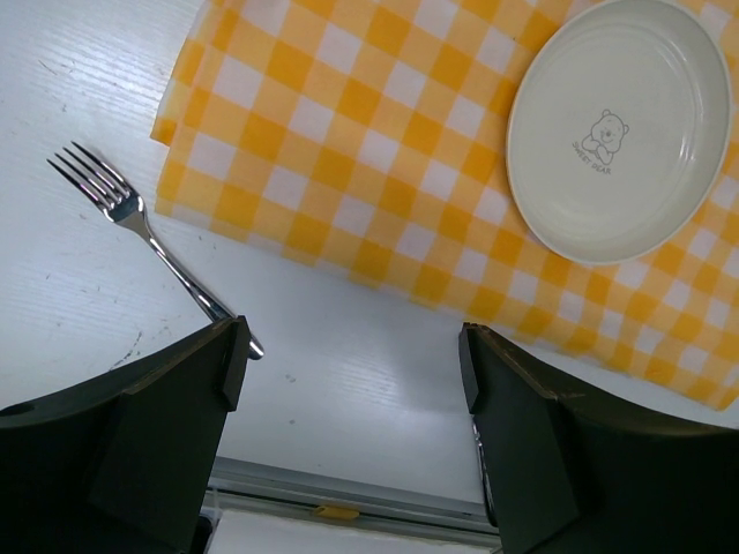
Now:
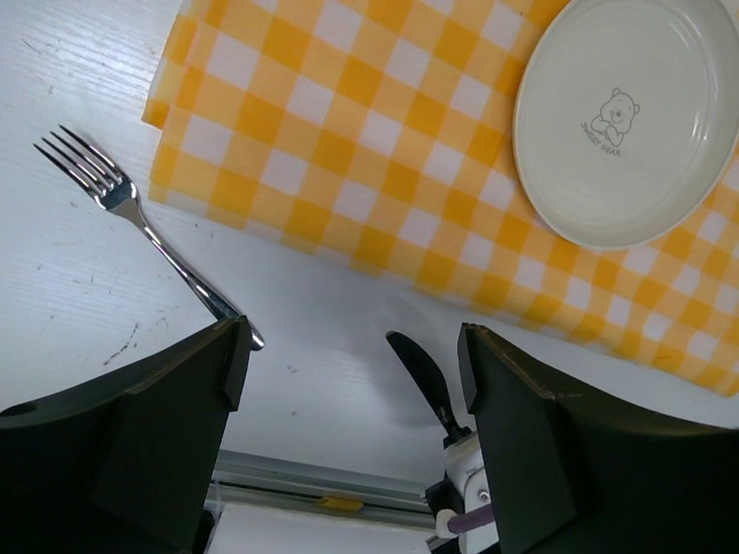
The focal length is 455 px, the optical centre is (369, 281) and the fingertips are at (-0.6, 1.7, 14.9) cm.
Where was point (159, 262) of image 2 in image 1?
[163, 272]
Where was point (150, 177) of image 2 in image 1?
[157, 191]
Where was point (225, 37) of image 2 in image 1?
[231, 60]
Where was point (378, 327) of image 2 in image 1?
[374, 338]
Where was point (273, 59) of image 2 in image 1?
[276, 80]
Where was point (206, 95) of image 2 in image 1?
[211, 114]
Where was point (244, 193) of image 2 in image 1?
[246, 207]
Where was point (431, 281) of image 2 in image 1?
[426, 293]
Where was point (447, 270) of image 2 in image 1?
[442, 283]
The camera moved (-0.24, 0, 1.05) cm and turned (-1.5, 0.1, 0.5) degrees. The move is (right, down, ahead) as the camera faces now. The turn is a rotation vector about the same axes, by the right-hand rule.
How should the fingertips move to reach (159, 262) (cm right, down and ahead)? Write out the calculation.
In image 1: (163, 272)
Lens distortion: small
Corrected for the turn = (163, 272) rotated by (1.5, -0.1, -0.5) degrees = (162, 262)
Parallax in x = 162 - 159 = 3 px, too small to triangulate
Depth by eye ≈ 31.4 cm
Right of the camera = (x - centre x) * depth / focal length = (159 - 369) * 31.4 / 455 = -14.5 cm
Down from the camera = (y - centre y) * depth / focal length = (262 - 281) * 31.4 / 455 = -1.3 cm
Offset = (right, down, depth) - fingertips = (-14.5, -1.3, 31.4) - (-0.6, 1.7, 14.9) = (-13.9, -3.0, 16.5) cm
Between the fingers? no
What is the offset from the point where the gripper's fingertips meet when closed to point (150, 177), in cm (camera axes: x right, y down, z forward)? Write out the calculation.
In image 1: (157, 191)
Lens distortion: small
Corrected for the turn = (157, 191) rotated by (1.5, -0.1, -0.5) degrees = (154, 180)
Parallax in x = 154 - 150 = 4 px, too small to triangulate
Depth by eye ≈ 28.8 cm
Right of the camera ≈ -14.0 cm
Down from the camera ≈ -6.7 cm
Offset = (right, down, depth) - fingertips = (-14.0, -6.7, 28.8) - (-0.6, 1.7, 14.9) = (-13.4, -8.4, 13.9) cm
Between the fingers? no
